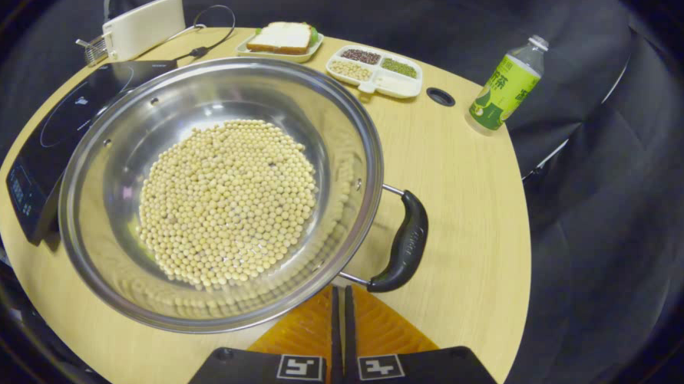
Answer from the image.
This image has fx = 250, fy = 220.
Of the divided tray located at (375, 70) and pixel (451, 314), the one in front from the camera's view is pixel (451, 314).
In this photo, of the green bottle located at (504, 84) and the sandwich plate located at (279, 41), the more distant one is the sandwich plate.
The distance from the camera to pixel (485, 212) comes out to 0.261m.
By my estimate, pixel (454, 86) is 0.429m from the camera.
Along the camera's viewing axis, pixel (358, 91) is 0.345m out.
